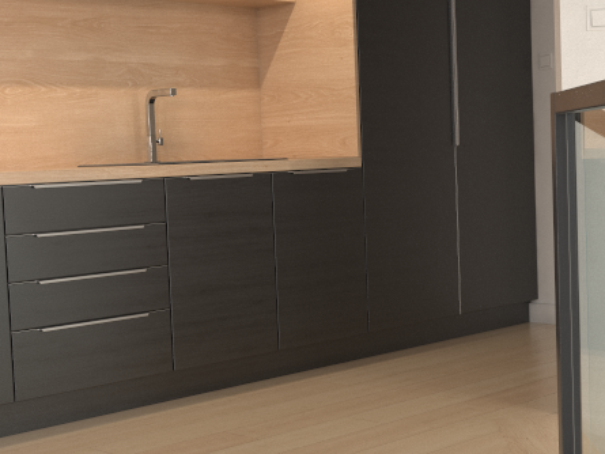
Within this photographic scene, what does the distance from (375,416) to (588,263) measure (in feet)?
5.05

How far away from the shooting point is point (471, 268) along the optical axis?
547 cm

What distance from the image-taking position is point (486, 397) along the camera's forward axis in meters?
4.17

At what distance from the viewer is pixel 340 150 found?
5.03 meters

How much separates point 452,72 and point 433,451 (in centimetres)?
233

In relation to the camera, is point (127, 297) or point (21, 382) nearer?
point (21, 382)

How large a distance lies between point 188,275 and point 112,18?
45.4 inches

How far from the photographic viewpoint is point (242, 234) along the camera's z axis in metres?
4.55

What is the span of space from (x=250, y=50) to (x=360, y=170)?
31.5 inches

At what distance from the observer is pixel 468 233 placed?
215 inches

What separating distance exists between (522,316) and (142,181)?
2357mm

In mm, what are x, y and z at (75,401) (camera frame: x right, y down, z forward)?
(-760, 589, 4136)

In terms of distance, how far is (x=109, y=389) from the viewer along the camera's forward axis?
4224 mm

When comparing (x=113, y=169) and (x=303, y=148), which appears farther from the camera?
(x=303, y=148)

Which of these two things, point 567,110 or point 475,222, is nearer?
point 567,110

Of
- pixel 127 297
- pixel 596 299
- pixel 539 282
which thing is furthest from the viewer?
pixel 539 282

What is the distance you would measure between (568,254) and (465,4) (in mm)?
2800

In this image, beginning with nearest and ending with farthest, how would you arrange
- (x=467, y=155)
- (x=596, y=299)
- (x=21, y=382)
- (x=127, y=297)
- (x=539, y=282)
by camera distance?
(x=596, y=299) → (x=21, y=382) → (x=127, y=297) → (x=467, y=155) → (x=539, y=282)

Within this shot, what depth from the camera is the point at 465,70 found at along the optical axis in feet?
17.8

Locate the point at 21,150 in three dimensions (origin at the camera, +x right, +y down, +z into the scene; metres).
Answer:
(-1.04, -0.29, 4.59)

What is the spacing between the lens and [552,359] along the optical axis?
15.9 ft

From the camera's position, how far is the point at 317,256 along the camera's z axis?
4814mm

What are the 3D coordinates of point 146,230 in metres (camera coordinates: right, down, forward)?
(-0.54, 0.01, 4.25)
